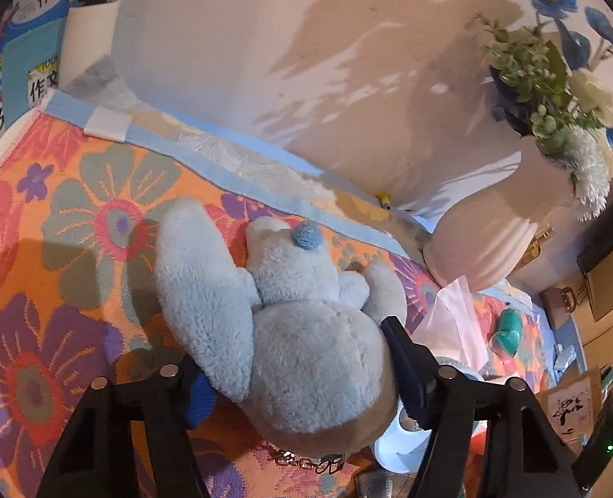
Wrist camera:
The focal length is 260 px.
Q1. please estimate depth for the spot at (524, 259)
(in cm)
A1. 33.0 cm.

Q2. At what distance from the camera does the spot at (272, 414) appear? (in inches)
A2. 2.8 in.

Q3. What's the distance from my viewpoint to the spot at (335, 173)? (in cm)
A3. 27.1 cm.

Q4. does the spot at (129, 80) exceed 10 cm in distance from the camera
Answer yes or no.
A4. Yes.

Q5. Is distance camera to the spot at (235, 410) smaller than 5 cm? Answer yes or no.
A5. No.

